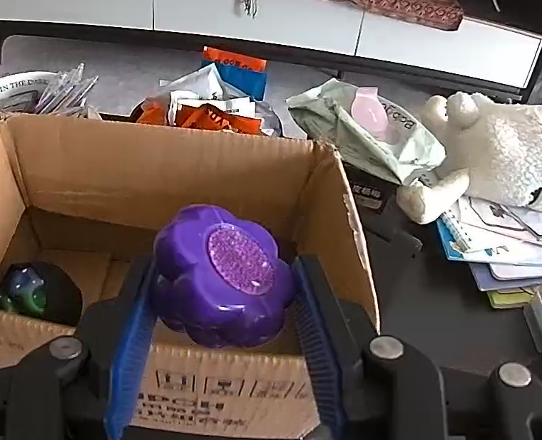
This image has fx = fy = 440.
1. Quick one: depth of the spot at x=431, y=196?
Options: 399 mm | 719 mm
399 mm
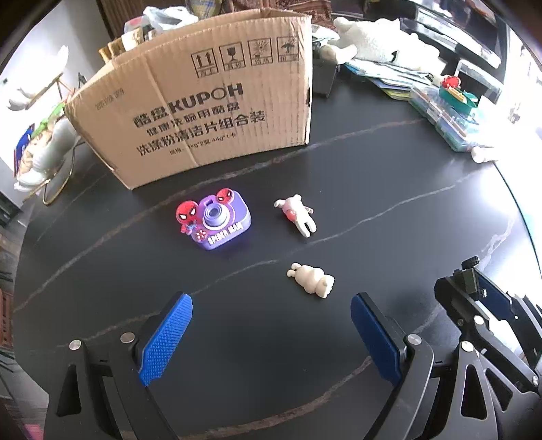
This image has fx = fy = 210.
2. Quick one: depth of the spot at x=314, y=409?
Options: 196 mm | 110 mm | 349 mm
110 mm
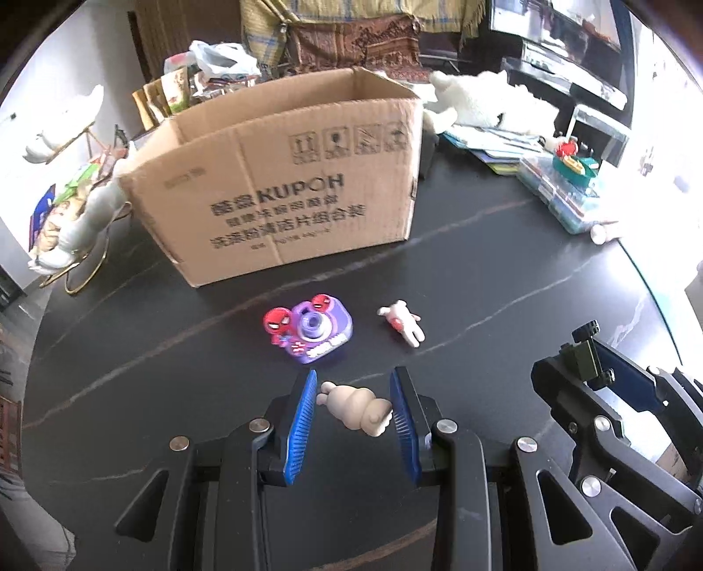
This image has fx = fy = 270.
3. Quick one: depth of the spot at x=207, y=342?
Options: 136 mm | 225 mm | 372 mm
225 mm
